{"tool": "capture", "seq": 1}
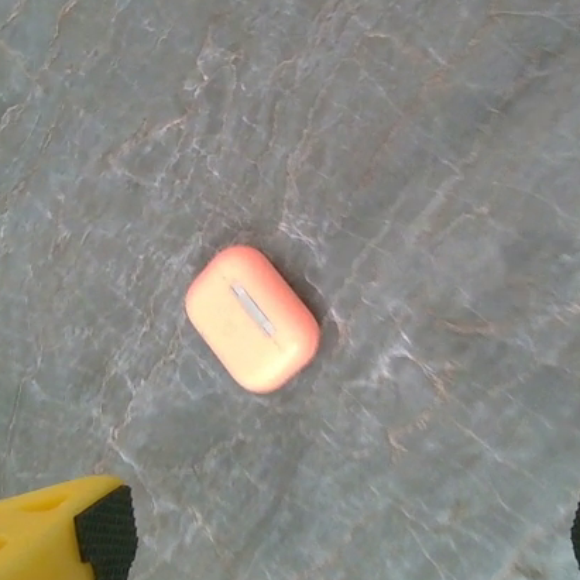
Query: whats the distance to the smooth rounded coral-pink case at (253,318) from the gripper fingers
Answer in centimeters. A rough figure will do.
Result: 14 centimeters.
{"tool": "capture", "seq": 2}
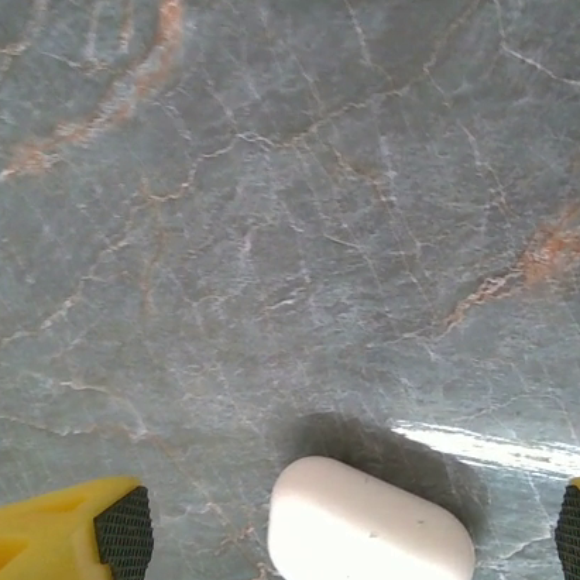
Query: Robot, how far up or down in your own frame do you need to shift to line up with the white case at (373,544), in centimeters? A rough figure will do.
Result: Down 5 centimeters.
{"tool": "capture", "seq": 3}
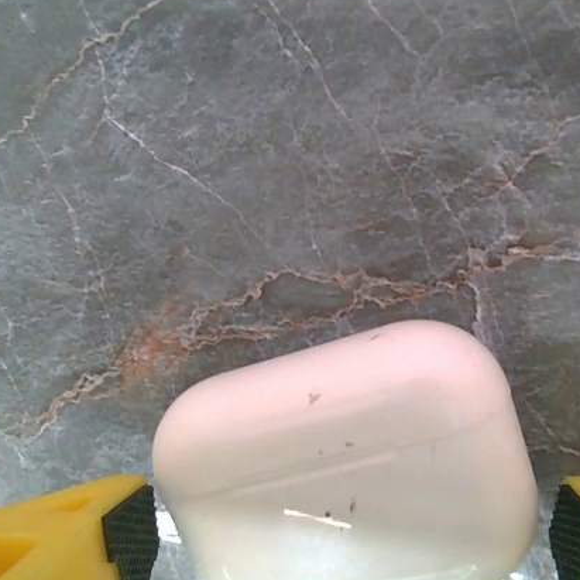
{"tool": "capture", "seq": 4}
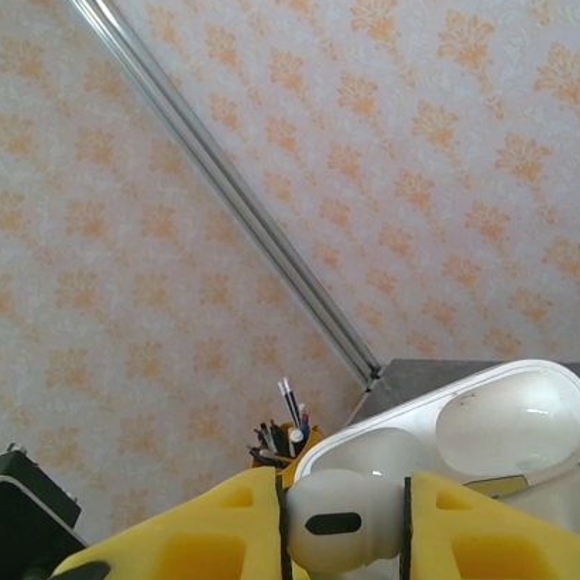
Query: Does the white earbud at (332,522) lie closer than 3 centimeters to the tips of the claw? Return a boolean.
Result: True
